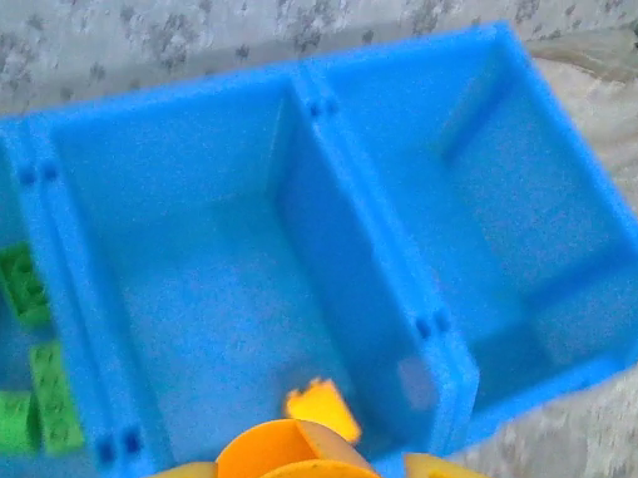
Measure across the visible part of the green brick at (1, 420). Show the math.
True size: about 3.7 cm
Edges: (1, 390), (1, 454)
Size in pixels = 454 - 390 = 64 px
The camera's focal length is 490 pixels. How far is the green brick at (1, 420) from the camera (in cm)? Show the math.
Distance from the camera = focal length * true size / size in pixels = 490 * 3.7 / 64 = 28.3 cm
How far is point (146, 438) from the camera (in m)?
0.207
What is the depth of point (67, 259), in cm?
22.1
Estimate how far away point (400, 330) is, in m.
0.248
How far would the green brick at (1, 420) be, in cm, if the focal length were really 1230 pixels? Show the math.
Distance from the camera = focal length * true size / size in pixels = 1230 * 3.7 / 64 = 71.1 cm
